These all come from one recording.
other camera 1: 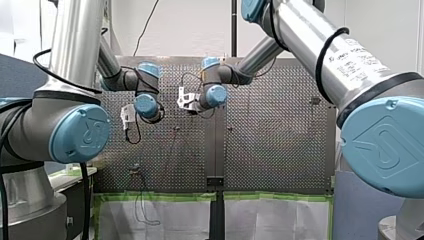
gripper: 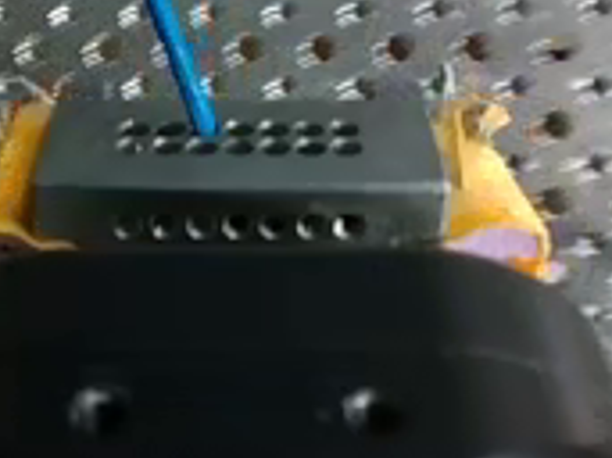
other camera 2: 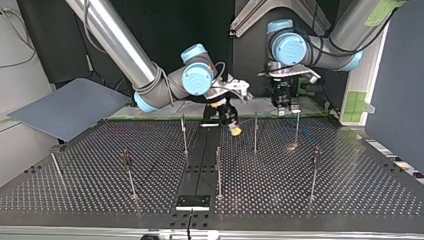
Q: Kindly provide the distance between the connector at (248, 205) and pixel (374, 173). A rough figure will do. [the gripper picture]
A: Approximately 14 mm.
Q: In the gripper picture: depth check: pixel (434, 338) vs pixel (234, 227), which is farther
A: Looks like pixel (234, 227).
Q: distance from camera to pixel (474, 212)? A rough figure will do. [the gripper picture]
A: Somewhere near 124 mm.
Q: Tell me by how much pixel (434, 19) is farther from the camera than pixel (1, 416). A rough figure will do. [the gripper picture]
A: Approximately 205 mm.
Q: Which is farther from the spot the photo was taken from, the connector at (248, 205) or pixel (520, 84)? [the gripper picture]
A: The farther one is pixel (520, 84).
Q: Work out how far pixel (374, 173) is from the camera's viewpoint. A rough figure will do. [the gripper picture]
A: Looks like 119 mm.
